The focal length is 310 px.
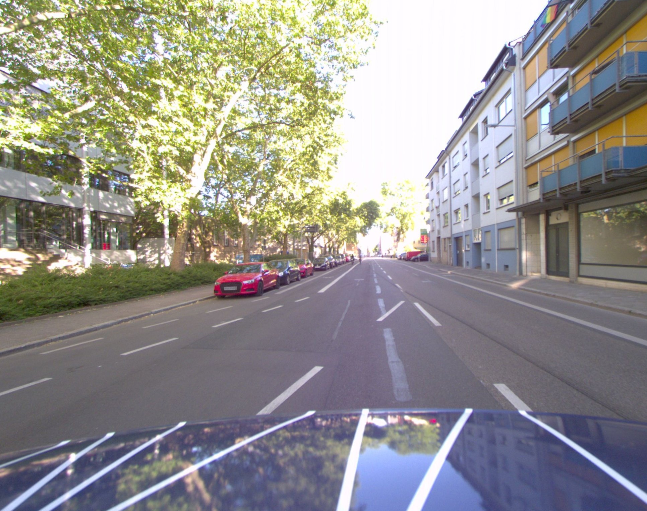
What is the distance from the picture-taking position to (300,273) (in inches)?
800

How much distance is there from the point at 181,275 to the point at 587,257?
17993 millimetres

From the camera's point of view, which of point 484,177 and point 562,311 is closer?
point 562,311

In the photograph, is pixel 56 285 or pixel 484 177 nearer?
pixel 56 285

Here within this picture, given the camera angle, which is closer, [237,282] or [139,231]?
[237,282]

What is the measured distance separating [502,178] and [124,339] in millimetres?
20510

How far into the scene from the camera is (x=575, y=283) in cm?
1142

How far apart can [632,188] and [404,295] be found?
835 centimetres

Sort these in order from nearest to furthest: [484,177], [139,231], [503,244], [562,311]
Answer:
[562,311] → [503,244] → [484,177] → [139,231]

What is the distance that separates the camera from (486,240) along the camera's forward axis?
21.5 meters

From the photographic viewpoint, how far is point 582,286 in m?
11.1

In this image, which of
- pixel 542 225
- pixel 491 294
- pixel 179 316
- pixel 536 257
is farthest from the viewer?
pixel 536 257

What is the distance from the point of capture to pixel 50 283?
429 inches

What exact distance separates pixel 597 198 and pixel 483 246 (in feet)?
40.1

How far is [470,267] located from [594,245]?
1407 cm

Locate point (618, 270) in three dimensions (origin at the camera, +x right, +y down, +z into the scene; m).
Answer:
(10.50, 0.54, 9.40)

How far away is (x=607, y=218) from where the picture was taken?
11.1 metres

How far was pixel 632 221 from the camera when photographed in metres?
10.9

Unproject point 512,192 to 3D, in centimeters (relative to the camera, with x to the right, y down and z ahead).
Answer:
(1167, -385, 1718)

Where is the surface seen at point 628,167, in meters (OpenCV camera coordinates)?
(9.02, -2.61, 7.76)

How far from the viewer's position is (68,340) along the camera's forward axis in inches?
300

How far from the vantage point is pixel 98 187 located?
27524 mm

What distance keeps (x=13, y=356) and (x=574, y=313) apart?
1248 cm
